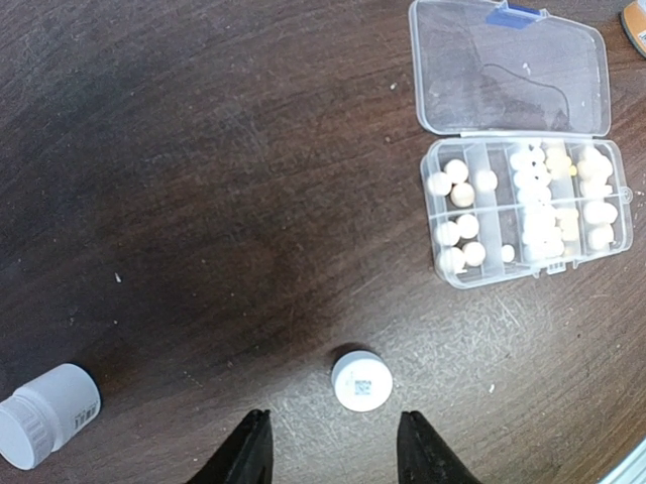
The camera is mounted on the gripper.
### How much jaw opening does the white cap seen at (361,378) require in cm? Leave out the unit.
2.5

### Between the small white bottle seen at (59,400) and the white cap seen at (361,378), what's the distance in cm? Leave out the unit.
13.8

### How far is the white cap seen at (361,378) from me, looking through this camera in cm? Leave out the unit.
13.8

